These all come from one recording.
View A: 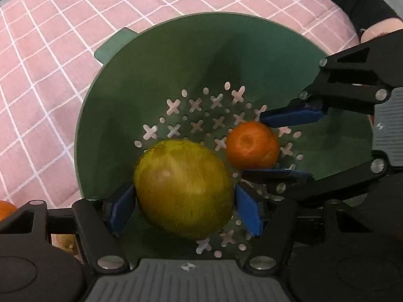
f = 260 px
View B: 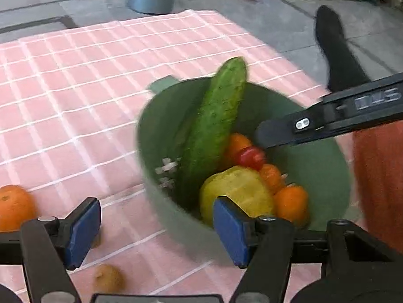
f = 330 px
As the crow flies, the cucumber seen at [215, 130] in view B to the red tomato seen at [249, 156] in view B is 1.6 in.
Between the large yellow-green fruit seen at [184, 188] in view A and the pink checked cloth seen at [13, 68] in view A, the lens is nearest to the large yellow-green fruit.
